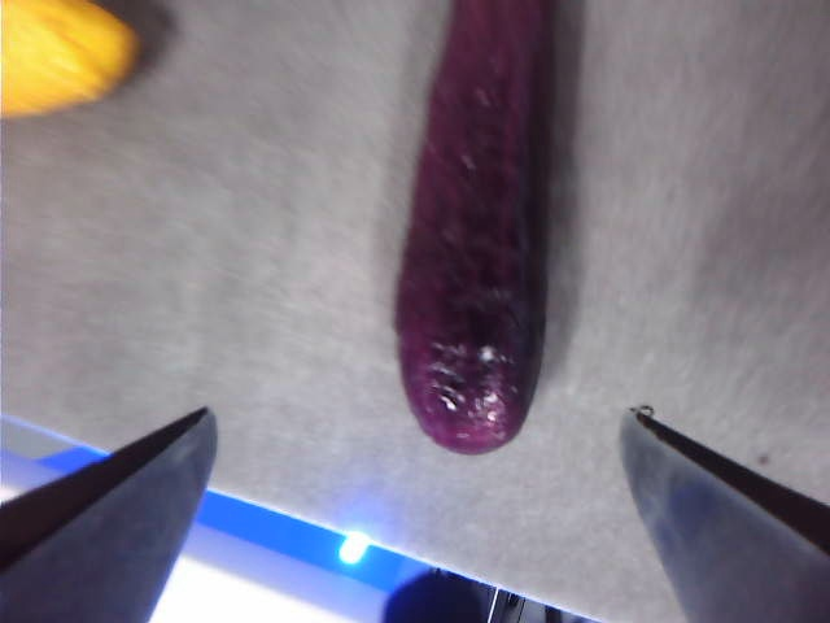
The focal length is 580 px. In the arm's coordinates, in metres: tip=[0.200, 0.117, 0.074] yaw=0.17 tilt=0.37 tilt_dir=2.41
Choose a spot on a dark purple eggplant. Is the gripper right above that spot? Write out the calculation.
Dark purple eggplant: pixel (471, 301)
Spot straight below the gripper: (450, 392)
Error right in the picture: about 0.005 m
Error up in the picture: about 0.025 m
Picture right, in the arm's axes = (cos(yaw), sin(yaw)) = (cos(0.17), sin(0.17)) = (0.986, 0.169)
Picture up, in the arm's axes = (-sin(yaw), cos(yaw)) = (-0.169, 0.986)
Move = error right * picture right + error up * picture up = 0.005 * (0.986, 0.169) + 0.025 * (-0.169, 0.986) = (0.001, 0.025) m
Target = tip + move = (0.200, 0.117) + (0.001, 0.025) = (0.201, 0.142) m
Distance to move = sqrt(0.001^2 + 0.025^2) = 0.025 m
Lined up (within 0.02 m)? 0.025 >= 0.02, so no
